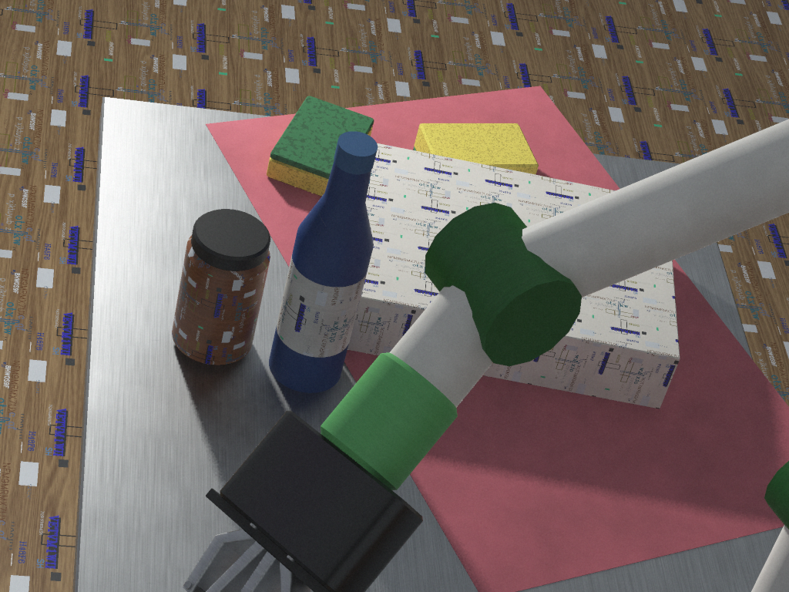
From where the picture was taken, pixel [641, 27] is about three hundred eighty-four centimetres away.
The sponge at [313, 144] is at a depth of one hundred seventy-eight centimetres.
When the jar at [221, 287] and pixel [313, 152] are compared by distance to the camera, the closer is the jar at [221, 287].
